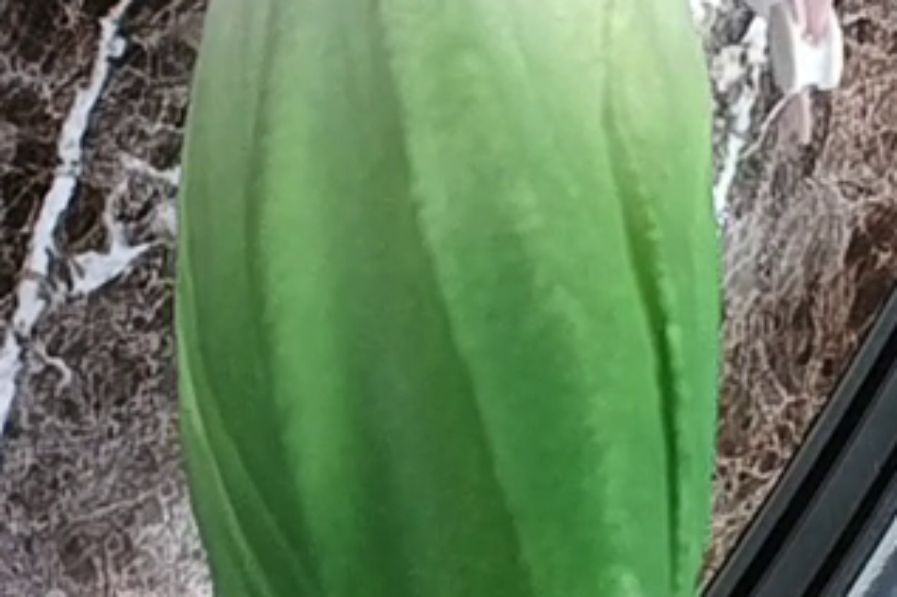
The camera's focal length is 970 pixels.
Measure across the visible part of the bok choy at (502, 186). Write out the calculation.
True size ~ 4.1 cm
Opposite edges: (182, 186), (711, 186)
Apparent size = 711 - 182 = 529 px
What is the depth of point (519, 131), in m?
0.063
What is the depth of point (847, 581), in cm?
31.1
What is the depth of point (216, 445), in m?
0.071
